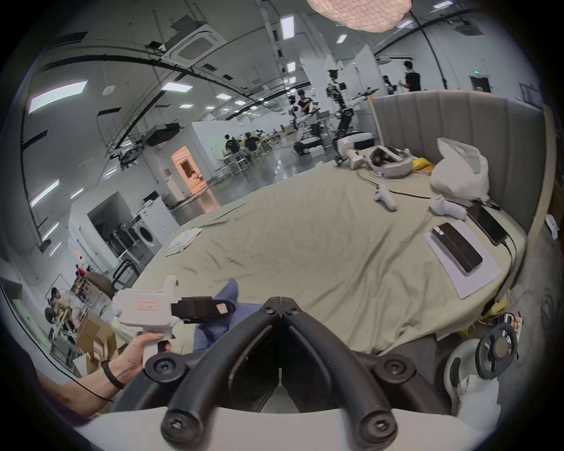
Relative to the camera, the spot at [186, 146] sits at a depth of 615 centimeters.
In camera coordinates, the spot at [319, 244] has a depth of 50 centimeters.
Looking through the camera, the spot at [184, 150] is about 630 centimeters away.
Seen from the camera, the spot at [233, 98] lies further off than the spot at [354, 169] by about 511 centimeters.
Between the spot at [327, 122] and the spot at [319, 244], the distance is 441 centimeters.
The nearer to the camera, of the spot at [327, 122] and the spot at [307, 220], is the spot at [307, 220].
